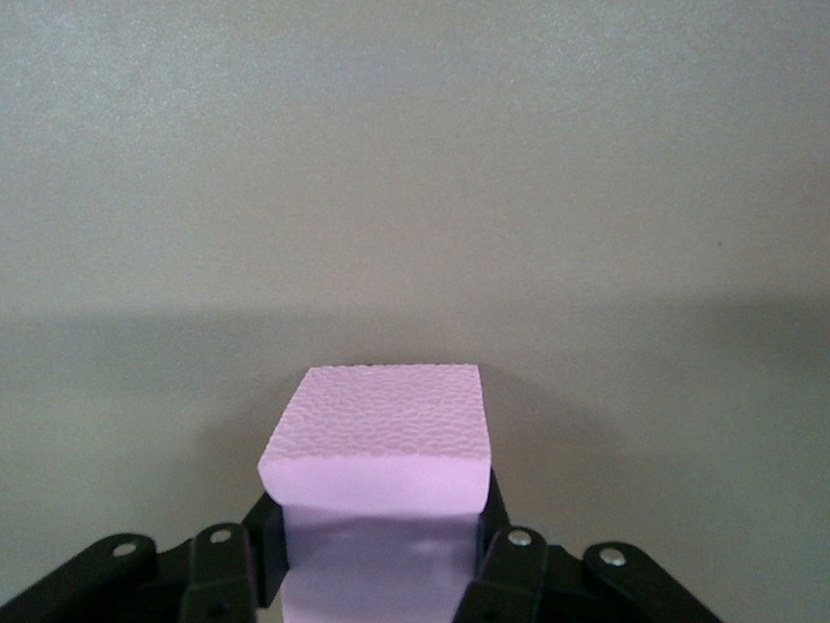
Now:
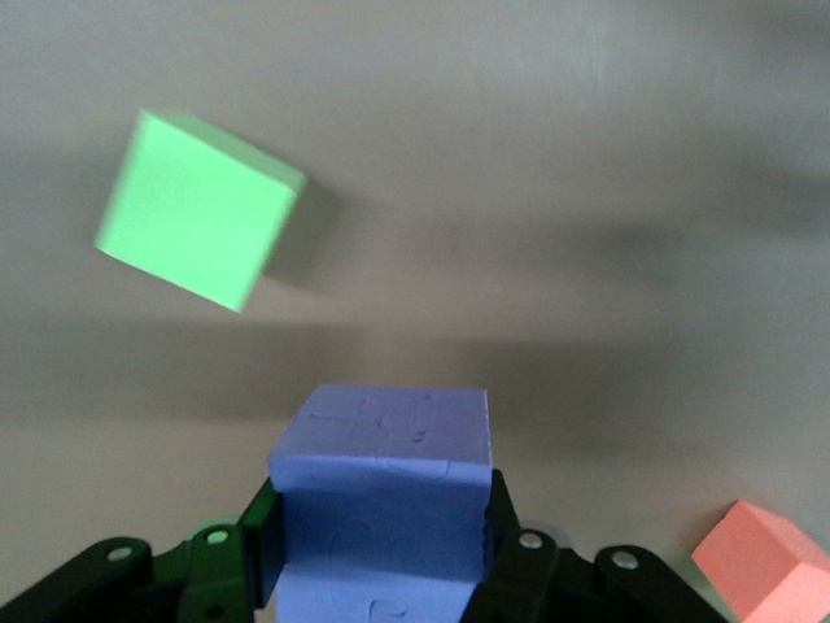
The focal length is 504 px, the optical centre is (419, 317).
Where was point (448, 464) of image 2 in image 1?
moved
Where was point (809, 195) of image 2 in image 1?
out of view
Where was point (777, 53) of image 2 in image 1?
out of view
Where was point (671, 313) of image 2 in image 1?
out of view
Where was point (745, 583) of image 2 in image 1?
out of view
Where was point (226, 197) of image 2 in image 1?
out of view
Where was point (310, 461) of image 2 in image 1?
moved
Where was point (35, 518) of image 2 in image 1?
out of view
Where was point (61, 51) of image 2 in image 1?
out of view
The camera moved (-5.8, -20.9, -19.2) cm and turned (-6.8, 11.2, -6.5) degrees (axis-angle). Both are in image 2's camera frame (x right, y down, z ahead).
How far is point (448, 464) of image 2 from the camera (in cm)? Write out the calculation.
In image 1: it moved, so can't triangulate
Estimated depth ≈ 13.2 cm
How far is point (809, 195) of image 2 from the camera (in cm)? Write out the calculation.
In image 1: out of view, so can't triangulate
Estimated depth ≈ 29.8 cm
